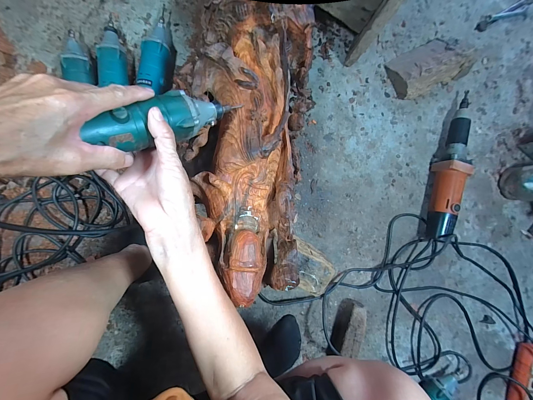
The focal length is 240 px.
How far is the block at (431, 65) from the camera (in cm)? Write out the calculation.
Edges: (392, 86), (473, 48)
Real size ≈ 23.1 cm
Size in pixels = √((473 − 392)² + (86 − 48)²) = 89 px
Depth = focal length × real size ÷ size in pixels = 240 × 23.1 ÷ 89 = 62.3 cm
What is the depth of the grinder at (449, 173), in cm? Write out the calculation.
Edges: (469, 102), (425, 234)
Real size ≈ 35.3 cm
Size in pixels = √((469 − 425)² + (234 − 102)²) = 139 px
Depth = focal length × real size ÷ size in pixels = 240 × 35.3 ÷ 139 = 60.9 cm
